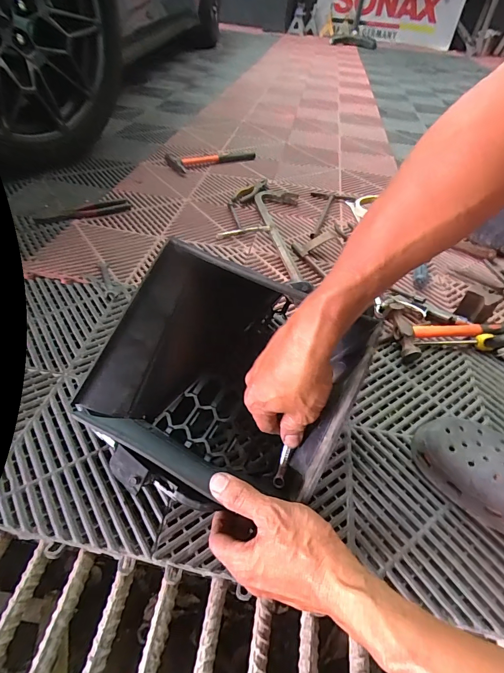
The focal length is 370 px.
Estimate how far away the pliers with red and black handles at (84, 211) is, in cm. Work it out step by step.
Endpoints: (34, 221), (131, 204)
Actual span ≈ 23.8 cm
Apparent span = sqrt((131 - 34)^2 + (221 - 204)^2) = 98 px
Distance from the camera = focal length * actual span / apparent span = 370 * 23.8 / 98 = 89.9 cm
